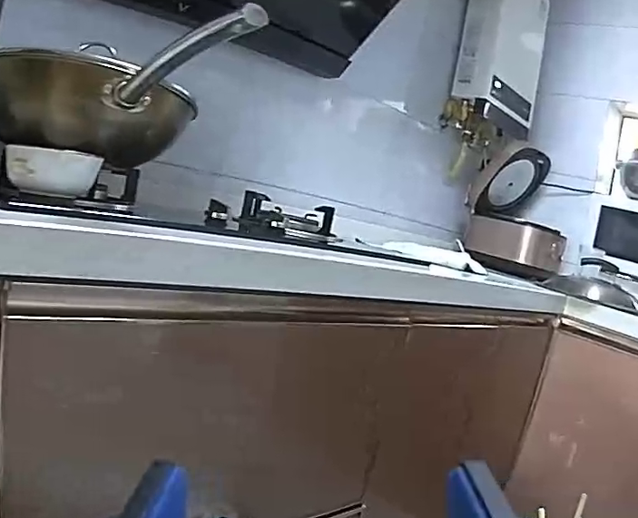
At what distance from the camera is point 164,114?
669 mm

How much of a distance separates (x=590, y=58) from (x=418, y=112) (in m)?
0.754

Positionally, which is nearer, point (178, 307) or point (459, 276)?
point (178, 307)

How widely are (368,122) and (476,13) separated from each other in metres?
0.573

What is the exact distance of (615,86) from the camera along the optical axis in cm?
168.6

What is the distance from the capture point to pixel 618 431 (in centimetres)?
108.2

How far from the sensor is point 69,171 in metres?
0.538

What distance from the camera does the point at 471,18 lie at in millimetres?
1617

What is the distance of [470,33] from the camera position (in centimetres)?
161.6

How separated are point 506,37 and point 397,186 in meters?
0.612

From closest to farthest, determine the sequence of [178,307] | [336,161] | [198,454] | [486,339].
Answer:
1. [178,307]
2. [198,454]
3. [486,339]
4. [336,161]

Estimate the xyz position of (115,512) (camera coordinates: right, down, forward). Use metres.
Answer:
(-0.220, 0.266, 0.523)

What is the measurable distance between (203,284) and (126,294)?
3.24 inches

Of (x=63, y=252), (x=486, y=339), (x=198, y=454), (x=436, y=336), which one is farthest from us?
(x=486, y=339)

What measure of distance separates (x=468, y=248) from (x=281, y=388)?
1198mm

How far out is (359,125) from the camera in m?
1.455

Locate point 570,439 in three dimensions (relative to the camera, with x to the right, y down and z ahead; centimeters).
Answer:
(59.2, 40.9, 116.0)

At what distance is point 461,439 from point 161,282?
74.2cm

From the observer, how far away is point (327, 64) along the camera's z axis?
1.258 meters

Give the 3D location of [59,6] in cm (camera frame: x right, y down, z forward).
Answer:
(-47.4, -48.1, 88.0)

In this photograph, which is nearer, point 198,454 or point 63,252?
point 63,252

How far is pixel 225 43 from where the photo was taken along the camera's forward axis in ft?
3.726
